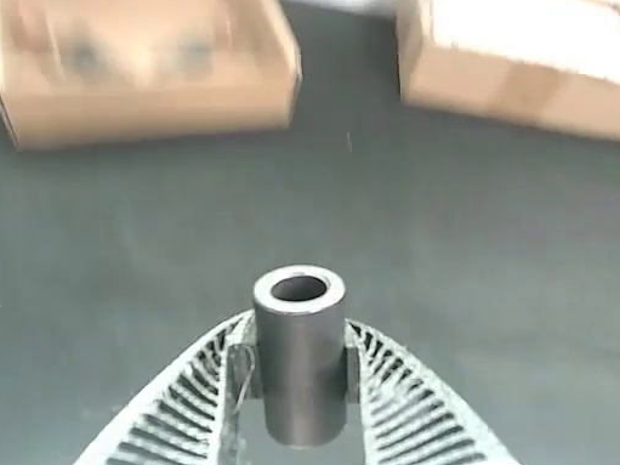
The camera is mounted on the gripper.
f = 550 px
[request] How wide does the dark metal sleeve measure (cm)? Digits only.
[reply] 1.8
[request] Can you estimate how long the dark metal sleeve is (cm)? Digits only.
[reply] 4.1
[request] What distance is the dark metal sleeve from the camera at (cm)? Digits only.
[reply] 10.9
